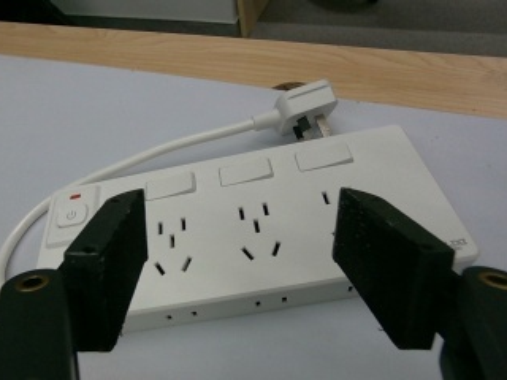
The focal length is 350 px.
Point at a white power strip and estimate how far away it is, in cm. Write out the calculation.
Position in the image: (241, 209)
Edges: (238, 156), (268, 310)
Span in the image = sqrt((268 - 238)^2 + (310 - 156)^2) = 157 px
Physical span: about 8.6 cm
Distance from the camera = focal length * physical span / span in the image = 350 * 8.6 / 157 = 19.2 cm
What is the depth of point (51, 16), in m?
1.34
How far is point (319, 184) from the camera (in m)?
0.18
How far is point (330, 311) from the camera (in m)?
0.17
